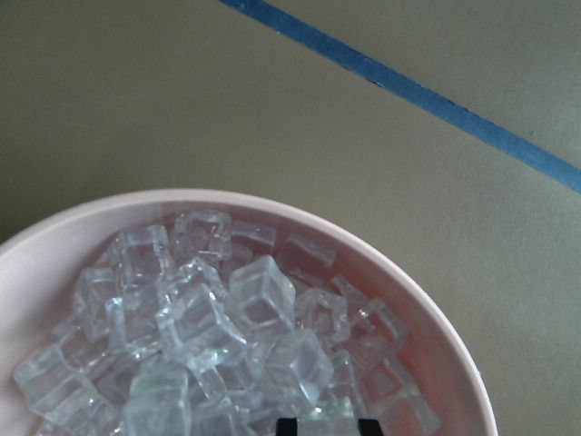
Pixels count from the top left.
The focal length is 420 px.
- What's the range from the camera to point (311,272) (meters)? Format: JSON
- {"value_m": 0.181}
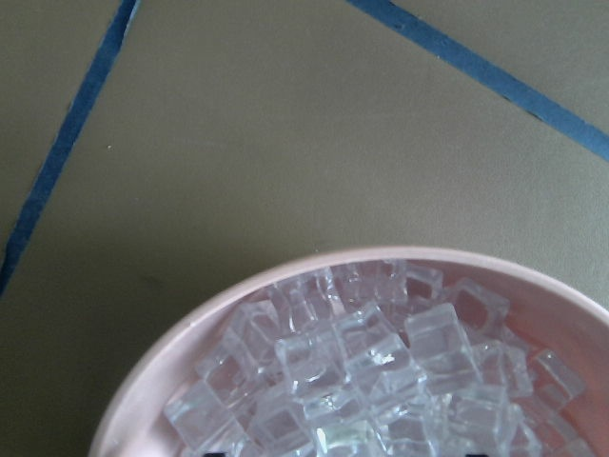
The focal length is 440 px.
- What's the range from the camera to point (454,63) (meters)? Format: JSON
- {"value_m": 0.207}
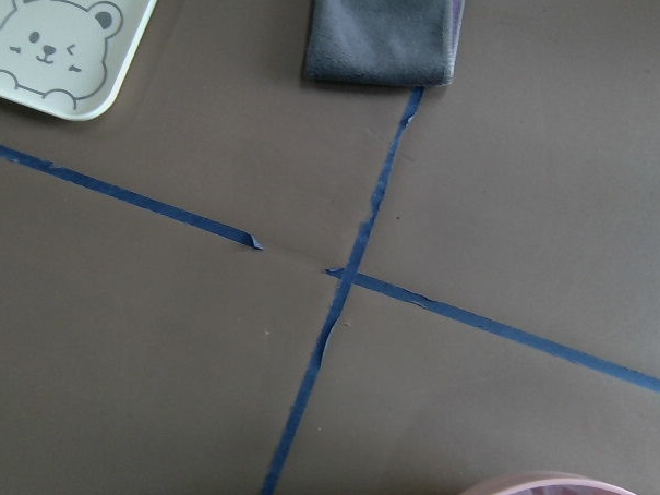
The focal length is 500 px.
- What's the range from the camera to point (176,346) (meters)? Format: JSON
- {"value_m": 0.403}
